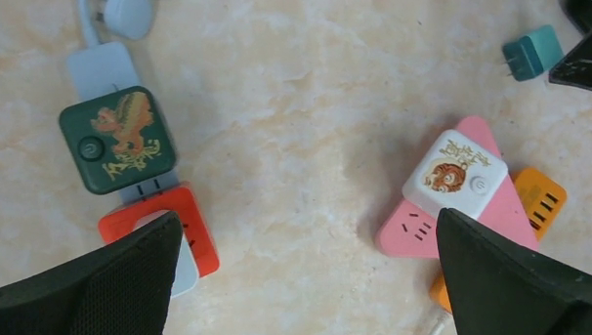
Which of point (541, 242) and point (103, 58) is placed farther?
point (541, 242)

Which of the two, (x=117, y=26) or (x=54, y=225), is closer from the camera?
(x=117, y=26)

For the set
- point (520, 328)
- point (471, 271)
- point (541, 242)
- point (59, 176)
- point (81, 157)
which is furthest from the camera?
point (541, 242)

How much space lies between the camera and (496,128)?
420 mm

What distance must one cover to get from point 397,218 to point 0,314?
1.086 feet

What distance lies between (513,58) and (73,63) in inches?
15.46

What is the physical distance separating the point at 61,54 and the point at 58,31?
0.017 metres

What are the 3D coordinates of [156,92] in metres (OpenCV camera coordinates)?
(-0.113, -0.061, 0.346)

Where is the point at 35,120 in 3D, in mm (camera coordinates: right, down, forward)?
(-198, -36, 326)

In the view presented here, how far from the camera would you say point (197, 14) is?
35.0 cm

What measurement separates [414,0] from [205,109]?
0.727 feet

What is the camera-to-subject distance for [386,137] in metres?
0.393

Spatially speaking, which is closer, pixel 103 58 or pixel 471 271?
pixel 471 271

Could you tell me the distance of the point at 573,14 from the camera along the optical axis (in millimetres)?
427

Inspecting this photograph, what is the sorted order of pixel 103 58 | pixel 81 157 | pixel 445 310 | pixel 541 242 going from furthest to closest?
1. pixel 541 242
2. pixel 445 310
3. pixel 103 58
4. pixel 81 157

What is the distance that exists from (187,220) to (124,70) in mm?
127

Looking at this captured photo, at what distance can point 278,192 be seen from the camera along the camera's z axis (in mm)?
371

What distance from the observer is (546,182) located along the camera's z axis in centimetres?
39.1

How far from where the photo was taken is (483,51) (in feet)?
1.355

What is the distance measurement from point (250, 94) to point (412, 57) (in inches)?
6.26

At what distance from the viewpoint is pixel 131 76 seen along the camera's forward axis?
31.5 cm

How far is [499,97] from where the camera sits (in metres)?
0.419

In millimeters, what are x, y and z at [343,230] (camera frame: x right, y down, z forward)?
(44, 58, 386)
